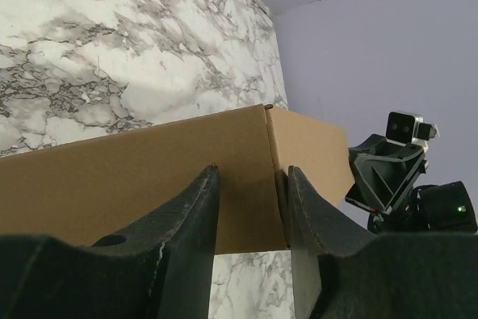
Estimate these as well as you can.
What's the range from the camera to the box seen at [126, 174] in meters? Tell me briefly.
The box seen at [126, 174] appears at a camera distance of 0.160 meters.

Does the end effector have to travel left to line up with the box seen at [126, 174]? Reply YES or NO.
YES

